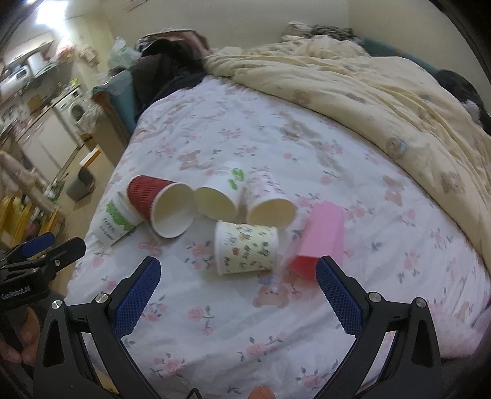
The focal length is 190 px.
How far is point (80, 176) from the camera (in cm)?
108.7
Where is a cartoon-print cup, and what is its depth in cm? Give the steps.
Position in the image: (242, 247)
Edge pixels: (214, 247), (277, 247)
Apparent size = 277 − 214 = 63 px
Real size ≈ 7.1 cm
Depth = focal length × real size ÷ apparent size = 190 × 7.1 ÷ 63 = 21.4 cm
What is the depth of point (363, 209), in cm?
26.0
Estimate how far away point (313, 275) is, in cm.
20.5
